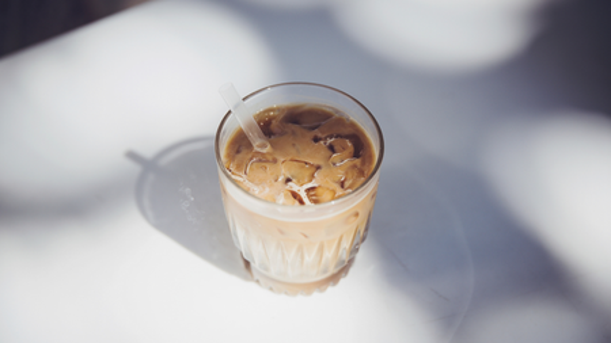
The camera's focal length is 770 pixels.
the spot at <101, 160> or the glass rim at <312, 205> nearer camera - The glass rim at <312, 205>.
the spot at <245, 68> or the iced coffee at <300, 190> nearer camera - The iced coffee at <300, 190>.
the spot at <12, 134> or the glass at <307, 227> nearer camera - The glass at <307, 227>.
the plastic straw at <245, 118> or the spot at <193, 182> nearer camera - The plastic straw at <245, 118>.
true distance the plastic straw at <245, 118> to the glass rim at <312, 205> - 67 millimetres.
